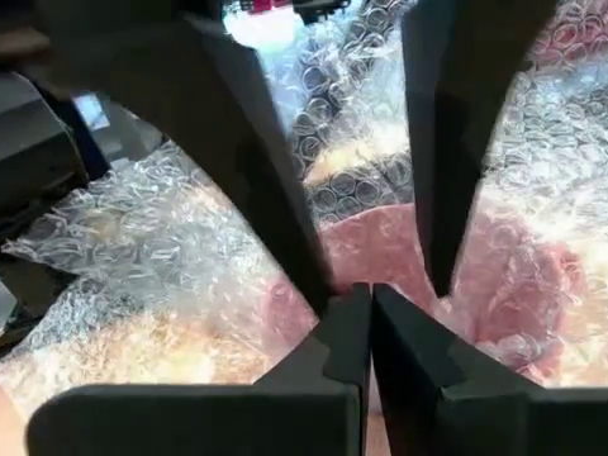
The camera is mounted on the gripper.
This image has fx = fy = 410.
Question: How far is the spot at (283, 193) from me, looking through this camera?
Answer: 99 millimetres

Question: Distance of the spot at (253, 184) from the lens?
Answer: 98 millimetres

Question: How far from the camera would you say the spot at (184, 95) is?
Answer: 87 millimetres

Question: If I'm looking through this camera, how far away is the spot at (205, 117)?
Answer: 89 millimetres

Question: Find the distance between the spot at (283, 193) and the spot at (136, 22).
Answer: 45 millimetres

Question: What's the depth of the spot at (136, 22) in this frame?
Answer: 79 millimetres

